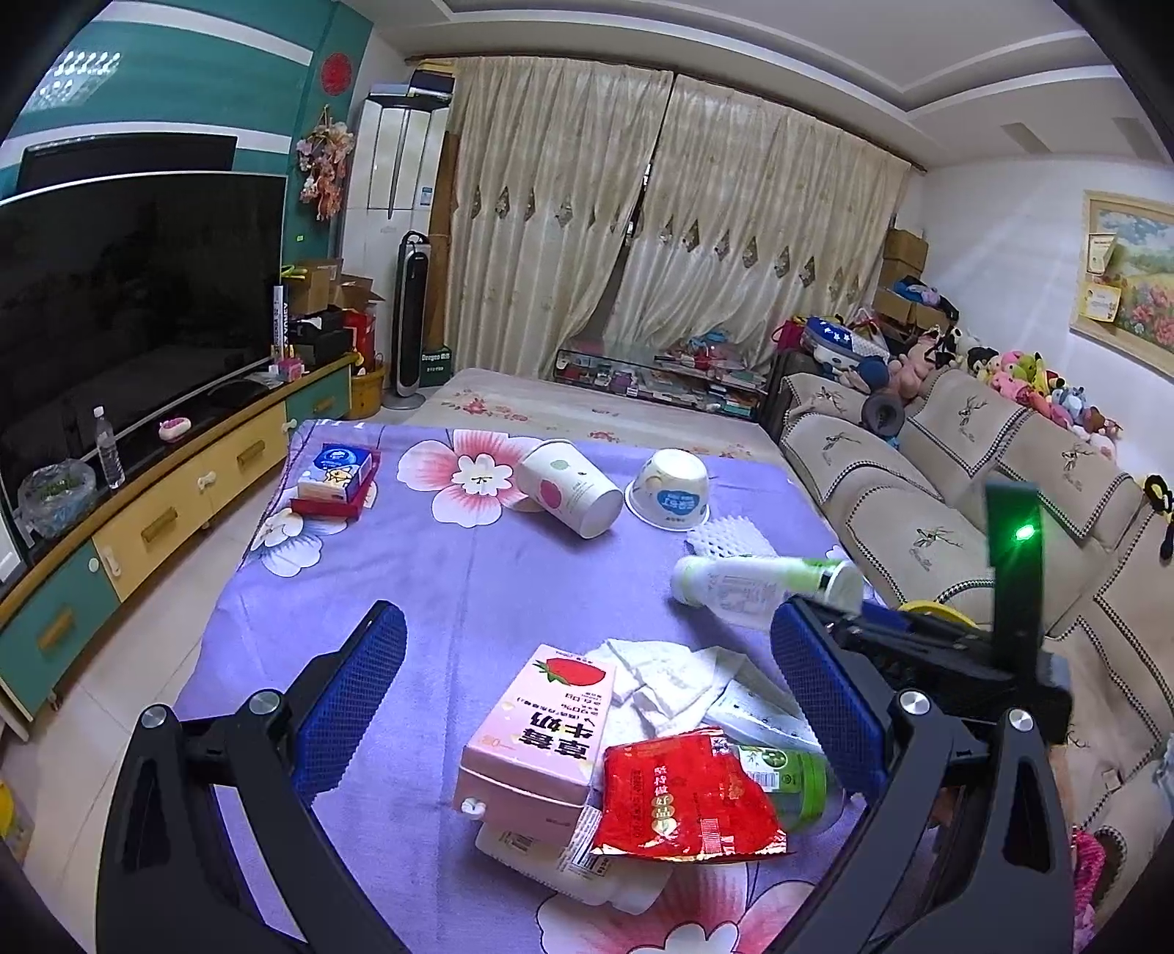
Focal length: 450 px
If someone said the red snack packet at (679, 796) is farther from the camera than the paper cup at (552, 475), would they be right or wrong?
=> wrong
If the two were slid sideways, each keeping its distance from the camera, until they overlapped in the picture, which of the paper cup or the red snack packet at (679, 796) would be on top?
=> the red snack packet
